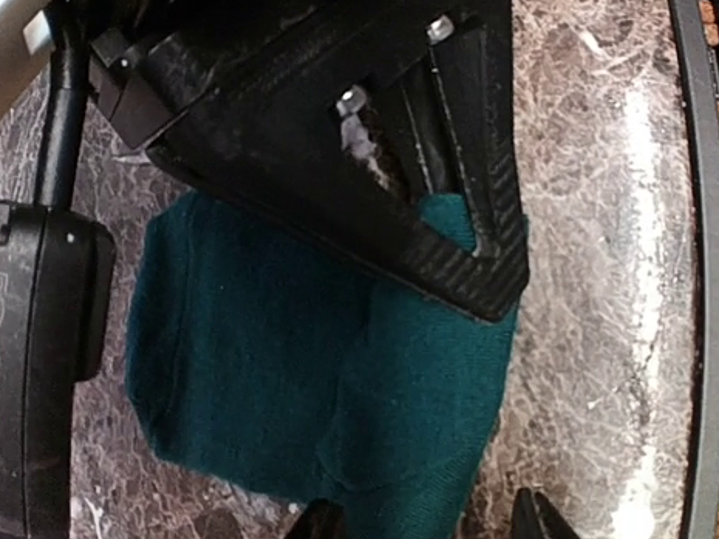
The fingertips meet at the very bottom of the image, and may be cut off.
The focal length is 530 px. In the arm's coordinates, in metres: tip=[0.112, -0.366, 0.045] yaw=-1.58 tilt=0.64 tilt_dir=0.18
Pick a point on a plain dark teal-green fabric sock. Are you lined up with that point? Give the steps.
Plain dark teal-green fabric sock: at (294, 376)
Going straight down, the gripper lands at: (438, 493)
Gap right in the picture ≈ -0.039 m
Gap up in the picture ≈ 0.026 m
Picture right, in the arm's axes = (cos(yaw), sin(yaw)) = (cos(-1.58), sin(-1.58)) = (-0.009, -1.000)
Picture up, in the arm's axes = (-sin(yaw), cos(yaw)) = (1.000, -0.009)
Move = gap right · picture right + gap up · picture up = -0.039 · (-0.009, -1.000) + 0.026 · (1.000, -0.009) = (0.026, 0.039) m
Goal = tip + move = (0.112, -0.366) + (0.026, 0.039) = (0.138, -0.327) m
Length of the move = √(0.026² + 0.039²) = 0.047 m
Lined up (within 0.02 m)? 0.047 ≥ 0.02, so no
